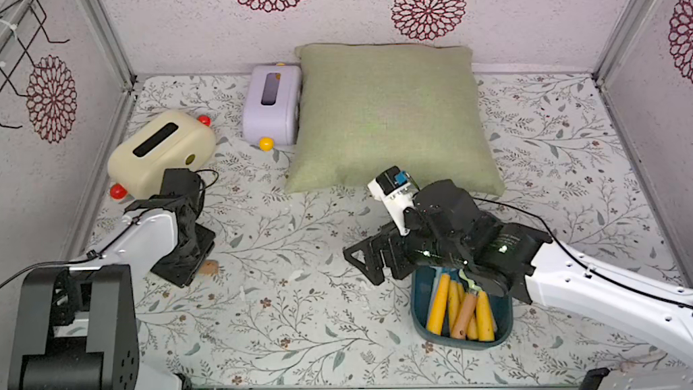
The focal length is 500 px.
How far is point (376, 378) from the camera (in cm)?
81.0
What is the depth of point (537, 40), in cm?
122.6
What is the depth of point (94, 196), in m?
1.073
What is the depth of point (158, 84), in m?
1.230
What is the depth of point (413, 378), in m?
0.810
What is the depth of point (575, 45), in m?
1.236
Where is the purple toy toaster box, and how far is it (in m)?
(274, 96), 1.067 m
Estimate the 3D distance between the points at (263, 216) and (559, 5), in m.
0.810
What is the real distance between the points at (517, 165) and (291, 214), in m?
0.490
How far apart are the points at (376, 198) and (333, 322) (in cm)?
27.8
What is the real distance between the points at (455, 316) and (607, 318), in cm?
35.0
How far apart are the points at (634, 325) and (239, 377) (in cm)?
59.2
